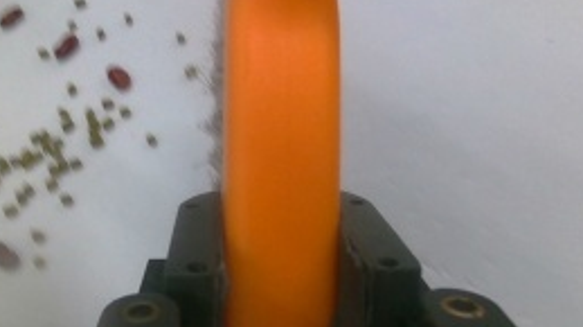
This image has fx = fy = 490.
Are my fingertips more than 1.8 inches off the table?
yes

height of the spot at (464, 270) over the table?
It's 0.0 inches up.

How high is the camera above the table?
The camera is at 6.8 inches.

